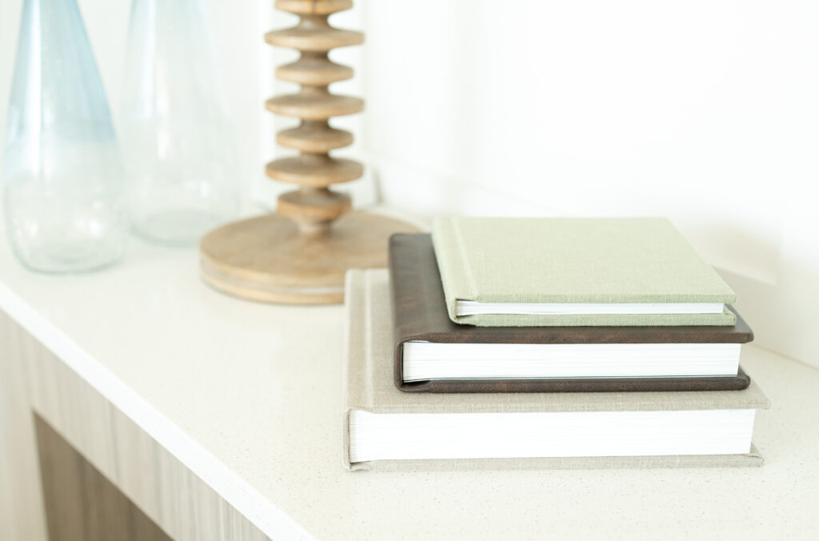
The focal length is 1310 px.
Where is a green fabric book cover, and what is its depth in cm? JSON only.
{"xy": [577, 273], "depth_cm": 95.5}
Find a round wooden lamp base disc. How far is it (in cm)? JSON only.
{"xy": [293, 257], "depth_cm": 125.2}
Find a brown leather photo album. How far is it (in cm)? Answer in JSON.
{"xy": [530, 344], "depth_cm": 91.0}
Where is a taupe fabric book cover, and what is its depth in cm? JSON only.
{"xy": [391, 400], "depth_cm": 90.4}
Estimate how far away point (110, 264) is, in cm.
129.6
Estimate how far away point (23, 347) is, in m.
1.278
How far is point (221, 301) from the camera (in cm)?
121.4
